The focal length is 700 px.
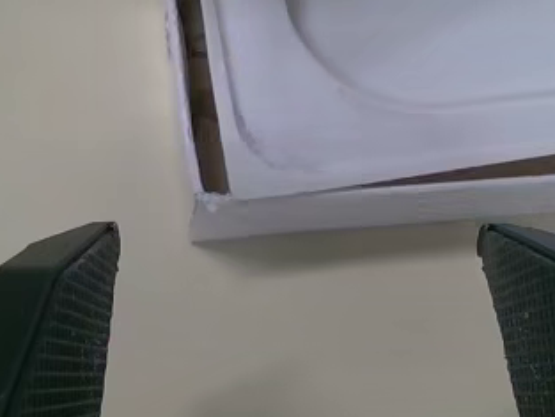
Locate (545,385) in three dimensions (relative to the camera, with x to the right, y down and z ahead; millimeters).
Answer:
(31, 20, 83)

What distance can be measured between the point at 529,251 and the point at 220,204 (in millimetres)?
64

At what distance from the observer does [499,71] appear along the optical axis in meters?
0.161

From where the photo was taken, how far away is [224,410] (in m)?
0.132

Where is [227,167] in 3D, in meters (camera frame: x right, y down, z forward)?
(-0.010, -0.008, 0.137)

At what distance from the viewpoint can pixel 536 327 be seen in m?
0.086

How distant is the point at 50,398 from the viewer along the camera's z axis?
0.068 m

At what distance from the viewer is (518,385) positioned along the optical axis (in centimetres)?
9.1

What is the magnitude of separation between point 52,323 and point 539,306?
0.056 meters

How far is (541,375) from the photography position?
84mm

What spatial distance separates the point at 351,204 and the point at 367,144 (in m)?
0.013

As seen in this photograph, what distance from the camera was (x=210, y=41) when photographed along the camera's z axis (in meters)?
0.148

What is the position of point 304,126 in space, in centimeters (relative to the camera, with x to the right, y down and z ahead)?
(0.5, -1.7, 14.2)

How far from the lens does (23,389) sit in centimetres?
6.2

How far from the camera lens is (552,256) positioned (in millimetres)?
83

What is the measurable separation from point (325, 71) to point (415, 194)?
0.105 feet

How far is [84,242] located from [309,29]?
0.094 meters
